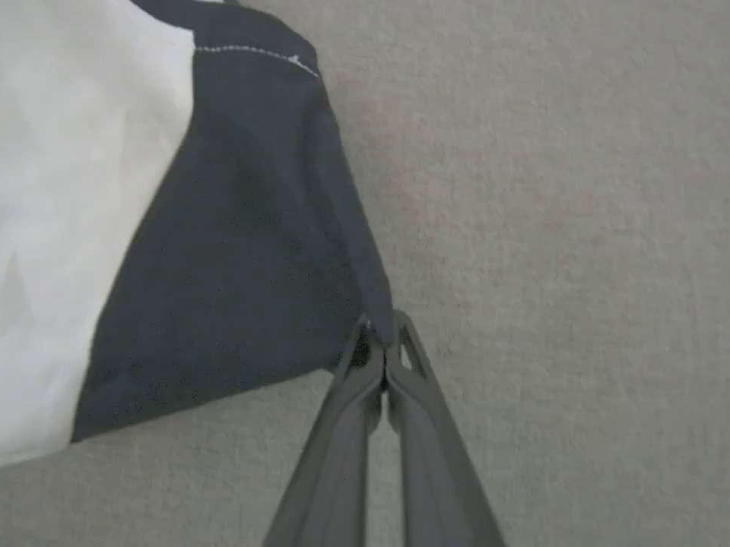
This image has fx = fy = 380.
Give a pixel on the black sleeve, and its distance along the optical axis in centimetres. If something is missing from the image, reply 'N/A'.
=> [242, 250], 15.3 cm
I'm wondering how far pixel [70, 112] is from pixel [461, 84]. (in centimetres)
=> 17.9 cm.
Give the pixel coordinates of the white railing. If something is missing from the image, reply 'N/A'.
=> N/A
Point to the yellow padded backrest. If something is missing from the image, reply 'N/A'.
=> N/A
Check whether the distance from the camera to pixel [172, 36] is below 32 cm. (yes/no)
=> Yes.
